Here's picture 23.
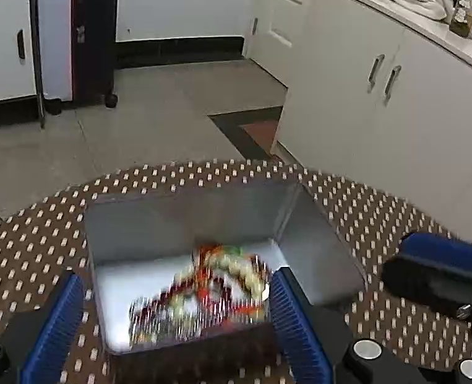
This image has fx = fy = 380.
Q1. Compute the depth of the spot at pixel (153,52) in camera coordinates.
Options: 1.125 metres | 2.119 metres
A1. 2.119 metres

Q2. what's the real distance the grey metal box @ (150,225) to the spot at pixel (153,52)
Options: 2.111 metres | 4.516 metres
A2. 2.111 metres

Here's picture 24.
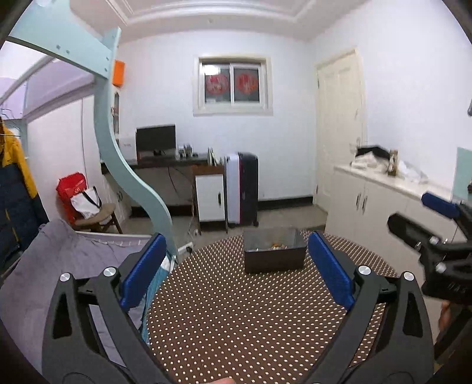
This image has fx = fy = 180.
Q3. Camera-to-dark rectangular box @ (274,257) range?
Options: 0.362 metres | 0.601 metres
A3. 0.362 metres

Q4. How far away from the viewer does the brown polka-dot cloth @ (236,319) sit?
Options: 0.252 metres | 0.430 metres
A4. 0.252 metres

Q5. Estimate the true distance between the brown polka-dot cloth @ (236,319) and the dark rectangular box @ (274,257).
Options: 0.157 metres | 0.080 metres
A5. 0.157 metres

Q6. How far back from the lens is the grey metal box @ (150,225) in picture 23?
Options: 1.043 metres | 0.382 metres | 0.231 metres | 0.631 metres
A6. 0.231 metres

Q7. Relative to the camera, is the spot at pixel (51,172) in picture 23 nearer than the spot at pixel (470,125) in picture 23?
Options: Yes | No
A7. No

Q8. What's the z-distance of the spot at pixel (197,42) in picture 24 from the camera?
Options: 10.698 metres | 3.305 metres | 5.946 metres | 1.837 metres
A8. 1.837 metres

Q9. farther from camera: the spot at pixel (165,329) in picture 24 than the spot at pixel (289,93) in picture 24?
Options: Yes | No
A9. No

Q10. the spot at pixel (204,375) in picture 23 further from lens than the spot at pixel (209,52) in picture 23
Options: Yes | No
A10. No

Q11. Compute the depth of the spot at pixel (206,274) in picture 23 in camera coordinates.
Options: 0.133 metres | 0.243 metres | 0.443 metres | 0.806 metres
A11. 0.243 metres

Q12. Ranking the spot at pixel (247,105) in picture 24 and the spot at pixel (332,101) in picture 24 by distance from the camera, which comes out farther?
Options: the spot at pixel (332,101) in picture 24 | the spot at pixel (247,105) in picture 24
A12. the spot at pixel (247,105) in picture 24

